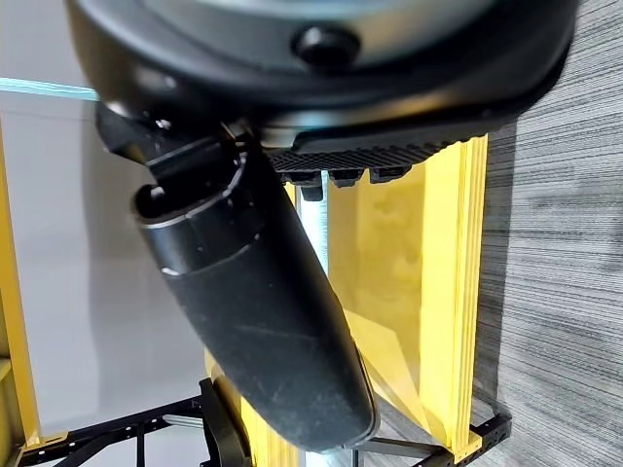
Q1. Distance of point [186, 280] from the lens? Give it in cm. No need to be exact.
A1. The camera is separated from point [186, 280] by 7 cm.

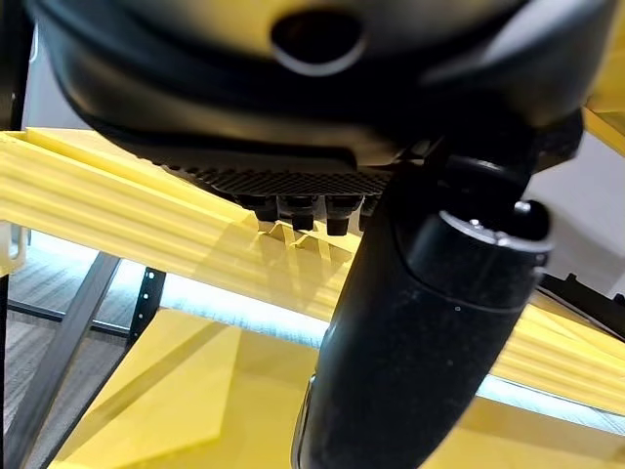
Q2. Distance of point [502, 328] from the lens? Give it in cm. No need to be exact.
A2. The camera is separated from point [502, 328] by 7 cm.

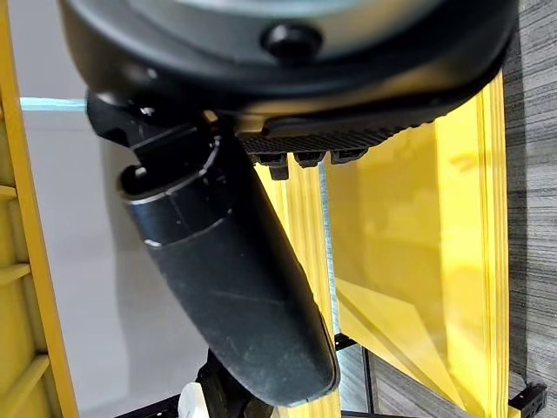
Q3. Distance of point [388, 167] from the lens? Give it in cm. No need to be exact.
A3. The camera is separated from point [388, 167] by 62 cm.

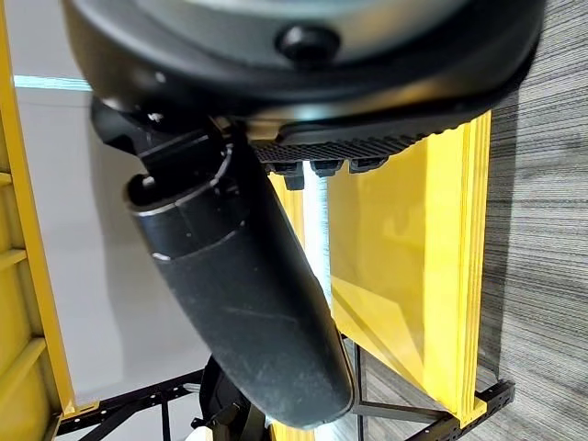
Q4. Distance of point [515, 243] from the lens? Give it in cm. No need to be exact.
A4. The camera is separated from point [515, 243] by 61 cm.

